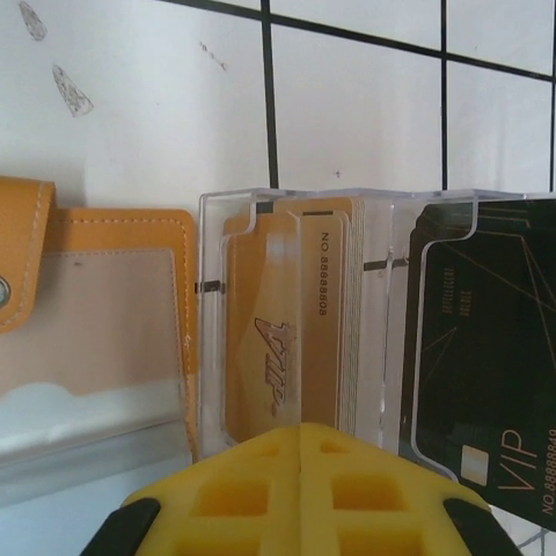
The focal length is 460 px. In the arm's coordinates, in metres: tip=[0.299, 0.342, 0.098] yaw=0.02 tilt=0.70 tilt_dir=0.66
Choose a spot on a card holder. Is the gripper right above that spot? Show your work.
Card holder: at (59, 317)
Where the gripper would land: (174, 373)
Gap right in the image ≈ -0.035 m
Gap up in the image ≈ 0.023 m
Image right, in the arm's axes = (cos(yaw), sin(yaw)) = (cos(0.02), sin(0.02)) = (1.000, 0.020)
Image up, in the arm's axes = (-sin(yaw), cos(yaw)) = (-0.020, 1.000)
Move = gap right · image right + gap up · image up = -0.035 · (1.000, 0.020) + 0.023 · (-0.020, 1.000) = (-0.035, 0.022) m
Target = tip + move = (0.299, 0.342) + (-0.035, 0.022) = (0.264, 0.364) m
Length of the move = √((-0.035)² + 0.022²) = 0.041 m
Lined up (within 0.02 m)? 0.041 ≥ 0.02, so no
